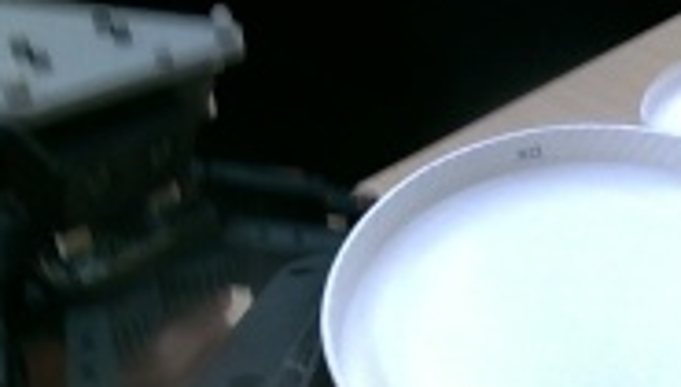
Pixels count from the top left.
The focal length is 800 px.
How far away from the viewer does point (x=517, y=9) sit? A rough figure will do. ~41 inches
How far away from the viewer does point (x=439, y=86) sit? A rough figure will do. ~40 inches
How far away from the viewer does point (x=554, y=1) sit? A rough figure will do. ~41 inches
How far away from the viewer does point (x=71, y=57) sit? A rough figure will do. ~8 inches
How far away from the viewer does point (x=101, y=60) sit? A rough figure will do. ~8 inches
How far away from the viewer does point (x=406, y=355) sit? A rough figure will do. ~3 inches
